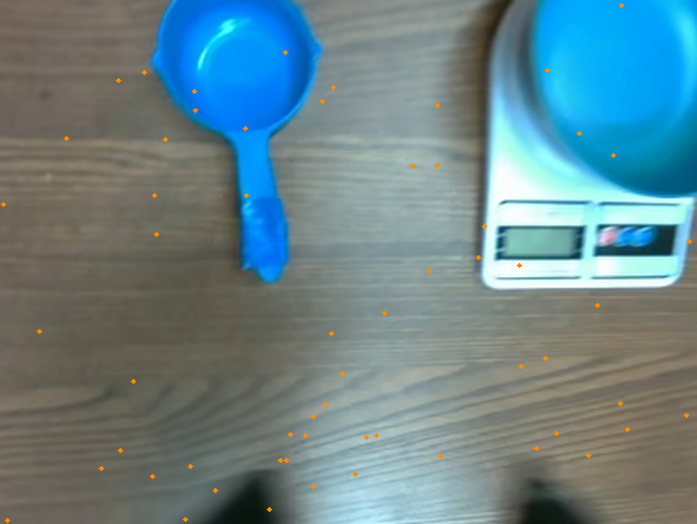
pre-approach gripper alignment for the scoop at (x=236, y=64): 10.9 centimetres to the left, 5.2 centimetres up.
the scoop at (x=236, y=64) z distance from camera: 35.8 centimetres.
